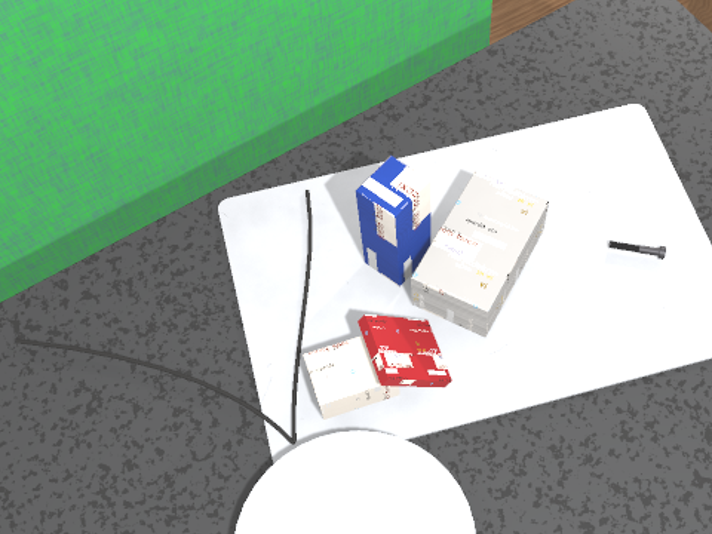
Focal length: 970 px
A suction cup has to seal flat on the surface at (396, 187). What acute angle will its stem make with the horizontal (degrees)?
90°
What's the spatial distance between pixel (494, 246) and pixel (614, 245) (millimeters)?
130 millimeters
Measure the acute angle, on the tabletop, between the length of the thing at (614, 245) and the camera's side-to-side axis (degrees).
13°
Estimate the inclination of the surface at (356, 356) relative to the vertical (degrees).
90°
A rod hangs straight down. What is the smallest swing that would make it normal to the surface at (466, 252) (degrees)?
0°
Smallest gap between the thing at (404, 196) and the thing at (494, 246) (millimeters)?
10 millimeters
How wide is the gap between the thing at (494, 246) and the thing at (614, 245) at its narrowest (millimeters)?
64 millimeters
